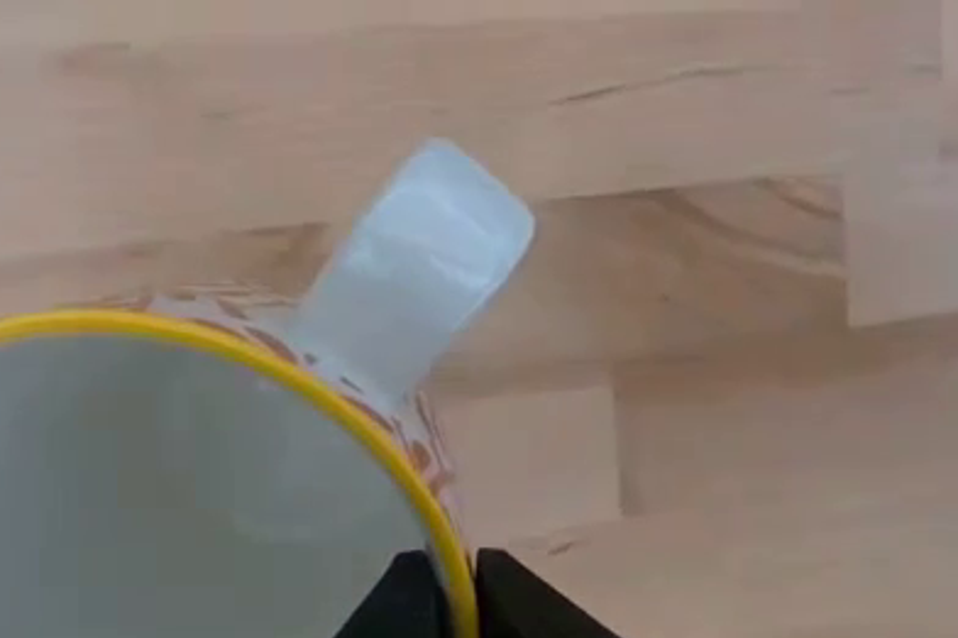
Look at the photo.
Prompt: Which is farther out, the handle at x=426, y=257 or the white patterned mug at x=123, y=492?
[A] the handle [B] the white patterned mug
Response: B

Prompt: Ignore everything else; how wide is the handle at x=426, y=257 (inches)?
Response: 0.7 inches.

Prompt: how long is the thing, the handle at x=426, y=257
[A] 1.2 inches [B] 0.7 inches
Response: A

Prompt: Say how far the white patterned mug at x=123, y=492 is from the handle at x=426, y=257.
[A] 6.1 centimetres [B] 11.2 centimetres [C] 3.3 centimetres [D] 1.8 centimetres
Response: A

